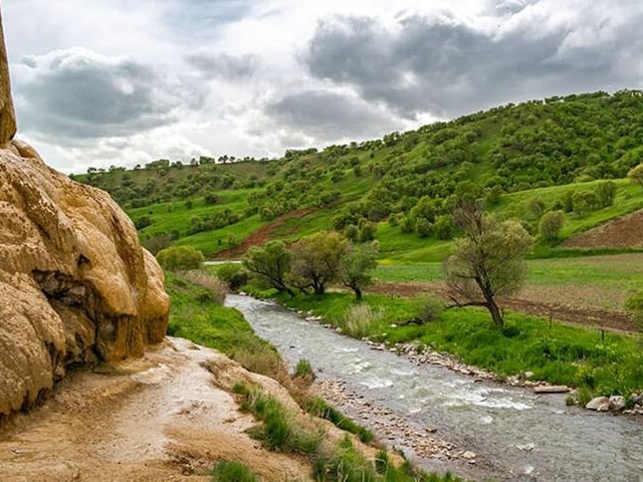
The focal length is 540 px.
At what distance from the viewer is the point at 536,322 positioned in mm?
36390

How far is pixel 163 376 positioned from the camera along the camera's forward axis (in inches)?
617

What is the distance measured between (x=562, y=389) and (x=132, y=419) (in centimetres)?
2279

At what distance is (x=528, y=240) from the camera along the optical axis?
119ft

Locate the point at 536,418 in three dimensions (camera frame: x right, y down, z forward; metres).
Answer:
(9.59, 7.92, 23.83)

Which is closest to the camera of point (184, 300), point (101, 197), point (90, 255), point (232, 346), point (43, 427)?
point (43, 427)

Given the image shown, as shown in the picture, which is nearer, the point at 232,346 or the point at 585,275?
the point at 232,346

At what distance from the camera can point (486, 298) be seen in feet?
121

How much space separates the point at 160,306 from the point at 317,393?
12012 millimetres

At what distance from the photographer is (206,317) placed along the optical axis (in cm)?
4201

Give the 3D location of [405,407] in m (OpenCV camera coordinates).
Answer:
(4.11, 8.14, 26.16)

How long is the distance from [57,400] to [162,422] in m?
2.32

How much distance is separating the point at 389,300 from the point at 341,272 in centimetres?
879

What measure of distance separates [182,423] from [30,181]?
6963 mm

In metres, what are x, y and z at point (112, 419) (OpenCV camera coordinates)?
(-4.61, 3.93, 11.82)

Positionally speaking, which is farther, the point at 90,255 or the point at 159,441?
the point at 90,255

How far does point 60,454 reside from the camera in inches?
374

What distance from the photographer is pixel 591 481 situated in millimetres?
17714

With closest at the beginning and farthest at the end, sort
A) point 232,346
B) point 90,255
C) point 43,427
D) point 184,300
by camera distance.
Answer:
point 43,427 → point 90,255 → point 232,346 → point 184,300

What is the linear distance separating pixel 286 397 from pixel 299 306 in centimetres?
4689

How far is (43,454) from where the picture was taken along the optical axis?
933 centimetres

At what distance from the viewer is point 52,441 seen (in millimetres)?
10062

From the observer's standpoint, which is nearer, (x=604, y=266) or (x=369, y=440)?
(x=369, y=440)
